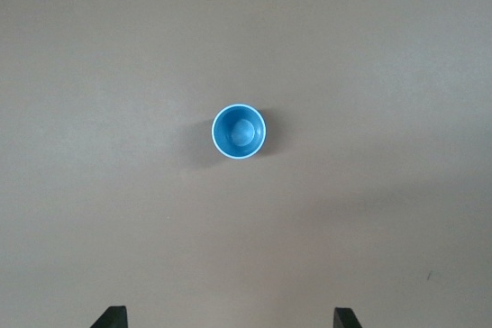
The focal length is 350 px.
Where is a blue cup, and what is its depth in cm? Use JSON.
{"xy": [238, 129], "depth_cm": 58.9}
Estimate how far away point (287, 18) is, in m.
0.572
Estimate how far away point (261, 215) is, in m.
0.627
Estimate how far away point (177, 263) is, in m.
0.639
